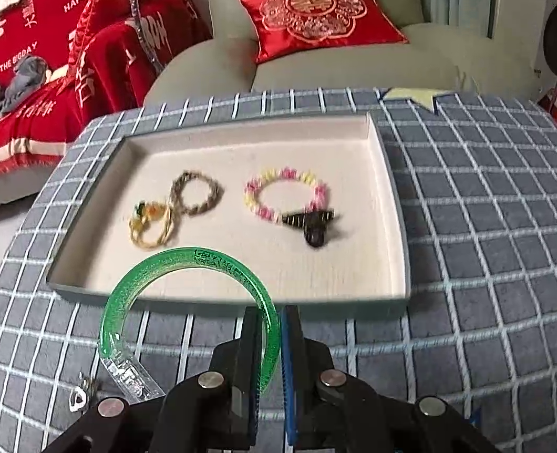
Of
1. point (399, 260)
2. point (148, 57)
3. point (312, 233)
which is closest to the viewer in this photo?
point (399, 260)

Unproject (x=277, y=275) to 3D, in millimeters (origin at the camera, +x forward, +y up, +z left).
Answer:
(243, -37, 1)

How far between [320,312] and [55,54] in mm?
1675

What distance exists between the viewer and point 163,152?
368 millimetres

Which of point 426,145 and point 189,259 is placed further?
point 426,145

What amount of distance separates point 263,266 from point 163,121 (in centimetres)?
30.4

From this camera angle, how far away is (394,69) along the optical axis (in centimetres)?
62.6

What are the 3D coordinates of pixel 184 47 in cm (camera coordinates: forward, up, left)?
(116.3, 75.0, 38.4)

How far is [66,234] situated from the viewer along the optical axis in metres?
0.260

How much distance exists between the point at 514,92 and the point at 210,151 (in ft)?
2.272

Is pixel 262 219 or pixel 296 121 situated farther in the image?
pixel 296 121

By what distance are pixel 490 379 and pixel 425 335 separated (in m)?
0.061

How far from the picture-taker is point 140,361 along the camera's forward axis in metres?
0.212

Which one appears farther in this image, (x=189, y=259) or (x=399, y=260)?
(x=399, y=260)

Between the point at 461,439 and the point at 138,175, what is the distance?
0.377 meters

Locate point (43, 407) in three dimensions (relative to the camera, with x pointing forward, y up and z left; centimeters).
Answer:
(18.7, -15.1, 19.8)

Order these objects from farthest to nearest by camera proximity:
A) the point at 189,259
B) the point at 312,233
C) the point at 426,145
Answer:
1. the point at 426,145
2. the point at 312,233
3. the point at 189,259

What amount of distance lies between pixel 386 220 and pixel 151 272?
7.60 inches

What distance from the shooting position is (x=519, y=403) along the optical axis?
0.496 ft

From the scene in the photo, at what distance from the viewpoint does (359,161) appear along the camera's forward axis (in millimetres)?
315

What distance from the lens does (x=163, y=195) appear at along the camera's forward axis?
318mm

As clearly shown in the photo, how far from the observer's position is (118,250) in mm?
280

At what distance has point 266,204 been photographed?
289 mm
